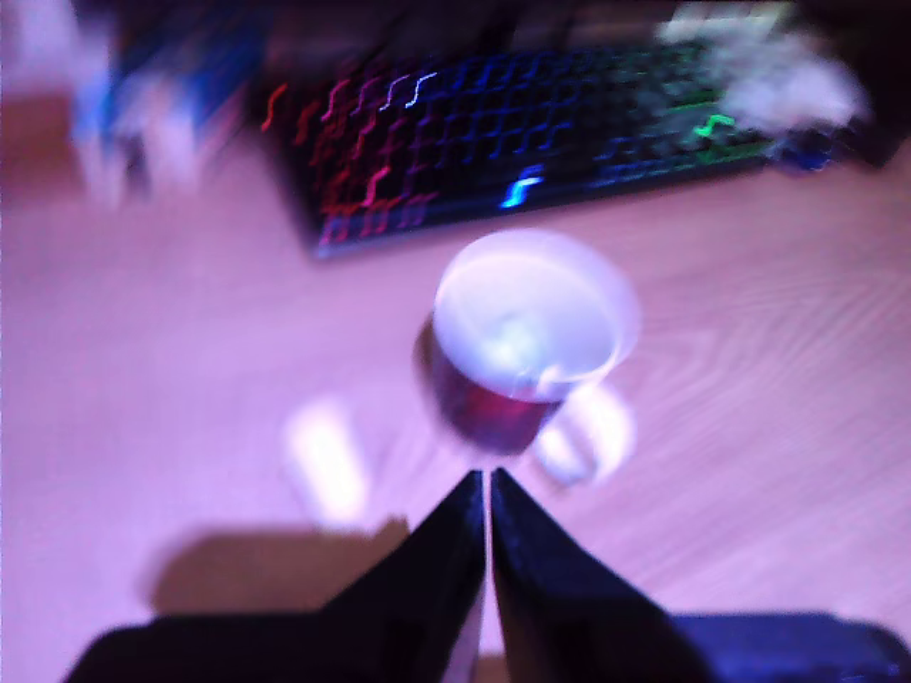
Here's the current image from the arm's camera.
> Estimate the capsule located at 328,458's real width, not how big it looks in the image. A rough figure will do.
roughly 3 cm
> From the camera, how far is the capsule located at 328,458? A rough figure will do.
roughly 28 cm
